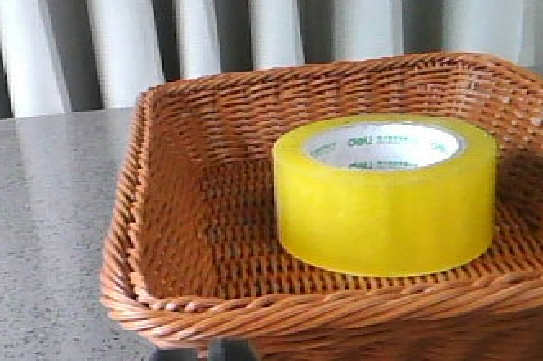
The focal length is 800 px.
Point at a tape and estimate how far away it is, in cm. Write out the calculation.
Position in the image: (383, 196)
Endpoints: (276, 196), (494, 196)
Size in pixels = 494 − 276 = 218 px
Real size ≈ 10.5 cm
Distance from the camera = focal length × real size / size in pixels = 800 × 10.5 / 218 = 38.5 cm
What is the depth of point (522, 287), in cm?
25.1
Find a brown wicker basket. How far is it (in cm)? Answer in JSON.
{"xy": [481, 335], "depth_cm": 26.5}
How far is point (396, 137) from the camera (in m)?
0.443
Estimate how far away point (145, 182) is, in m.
0.376
